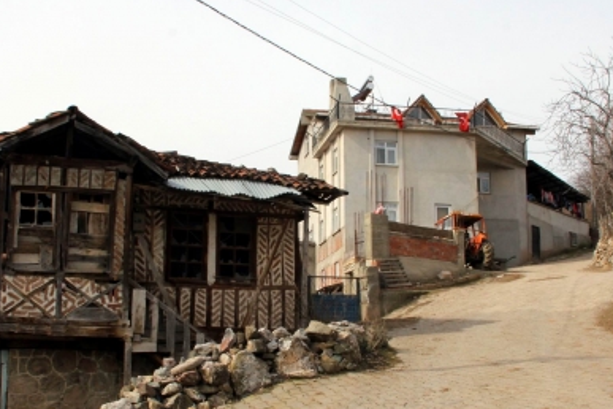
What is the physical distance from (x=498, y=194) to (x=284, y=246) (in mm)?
26303

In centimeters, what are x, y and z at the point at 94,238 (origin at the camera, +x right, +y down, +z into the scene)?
(-392, 63, 1511)

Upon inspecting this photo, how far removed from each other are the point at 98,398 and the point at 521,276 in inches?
771

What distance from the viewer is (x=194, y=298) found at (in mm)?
16583

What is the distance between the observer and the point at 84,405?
1526cm

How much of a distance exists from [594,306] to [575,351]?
6.40 meters

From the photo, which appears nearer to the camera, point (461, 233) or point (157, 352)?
point (157, 352)

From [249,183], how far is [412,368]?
18.0ft

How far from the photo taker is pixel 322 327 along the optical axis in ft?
45.5

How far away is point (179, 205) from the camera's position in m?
16.7

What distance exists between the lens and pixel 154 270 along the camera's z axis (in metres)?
15.9

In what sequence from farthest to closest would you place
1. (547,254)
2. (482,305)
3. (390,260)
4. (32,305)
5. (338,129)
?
(547,254) > (338,129) > (390,260) > (482,305) > (32,305)

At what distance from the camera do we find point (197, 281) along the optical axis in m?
16.7

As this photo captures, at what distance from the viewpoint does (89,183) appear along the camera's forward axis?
49.7 ft

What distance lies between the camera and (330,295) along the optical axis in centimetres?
2050

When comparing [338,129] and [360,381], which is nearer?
[360,381]

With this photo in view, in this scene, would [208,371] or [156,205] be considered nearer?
[208,371]

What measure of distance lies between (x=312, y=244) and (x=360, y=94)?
7.50m

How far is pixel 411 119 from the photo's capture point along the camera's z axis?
3780 cm

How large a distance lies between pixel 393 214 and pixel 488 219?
7.37 metres

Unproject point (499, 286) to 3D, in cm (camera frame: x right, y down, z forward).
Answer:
(652, 276, 2795)

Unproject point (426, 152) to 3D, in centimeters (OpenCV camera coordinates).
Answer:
(541, -230, 3738)

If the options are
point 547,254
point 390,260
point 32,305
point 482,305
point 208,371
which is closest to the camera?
point 208,371
